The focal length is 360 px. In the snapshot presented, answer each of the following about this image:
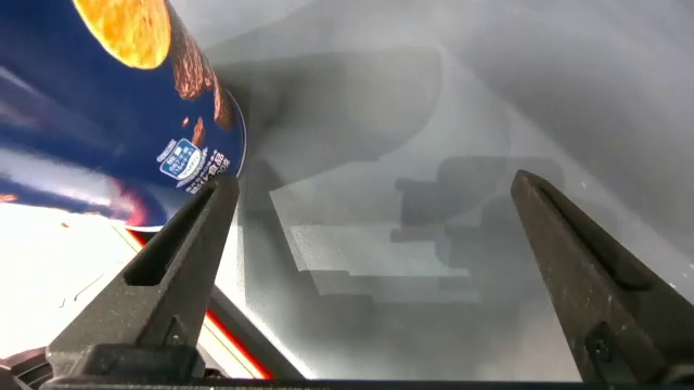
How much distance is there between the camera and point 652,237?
142mm

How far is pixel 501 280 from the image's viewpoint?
13.6cm

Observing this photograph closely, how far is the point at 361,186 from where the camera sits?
13.9 centimetres

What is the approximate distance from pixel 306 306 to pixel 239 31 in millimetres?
116

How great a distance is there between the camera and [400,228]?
137 millimetres

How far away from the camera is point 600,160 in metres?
0.15

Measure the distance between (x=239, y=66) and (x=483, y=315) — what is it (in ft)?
0.45

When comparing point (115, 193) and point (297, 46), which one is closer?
point (115, 193)

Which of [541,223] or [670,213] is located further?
[670,213]

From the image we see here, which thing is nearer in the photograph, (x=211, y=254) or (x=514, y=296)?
(x=211, y=254)

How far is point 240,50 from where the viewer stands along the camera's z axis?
0.15 meters

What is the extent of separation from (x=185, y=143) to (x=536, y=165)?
0.13 meters

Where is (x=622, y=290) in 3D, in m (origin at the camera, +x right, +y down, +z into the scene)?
(0.058, 0.019, 0.074)

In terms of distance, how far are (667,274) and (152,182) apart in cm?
19.0

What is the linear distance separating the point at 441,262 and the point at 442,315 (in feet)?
0.06

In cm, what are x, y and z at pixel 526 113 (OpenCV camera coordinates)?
(7.5, -3.5, 14.8)

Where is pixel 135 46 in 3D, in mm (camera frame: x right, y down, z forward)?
(-45, -32, 75)

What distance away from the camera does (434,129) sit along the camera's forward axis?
0.14 metres

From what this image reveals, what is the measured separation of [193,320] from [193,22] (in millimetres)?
125

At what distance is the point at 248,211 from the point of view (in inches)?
5.53

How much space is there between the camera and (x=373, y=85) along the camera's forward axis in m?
0.15
